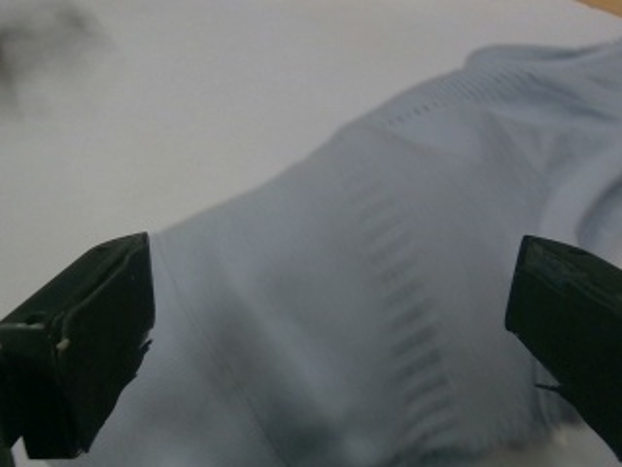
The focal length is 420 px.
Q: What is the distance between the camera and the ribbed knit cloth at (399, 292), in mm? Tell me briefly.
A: Close to 172 millimeters.
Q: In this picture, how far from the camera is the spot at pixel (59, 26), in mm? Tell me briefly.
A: About 372 millimeters.
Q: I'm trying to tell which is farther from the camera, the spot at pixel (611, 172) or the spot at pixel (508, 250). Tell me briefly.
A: The spot at pixel (611, 172) is further.
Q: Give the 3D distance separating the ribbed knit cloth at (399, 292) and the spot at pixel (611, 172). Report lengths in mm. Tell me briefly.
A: roughly 134 millimeters
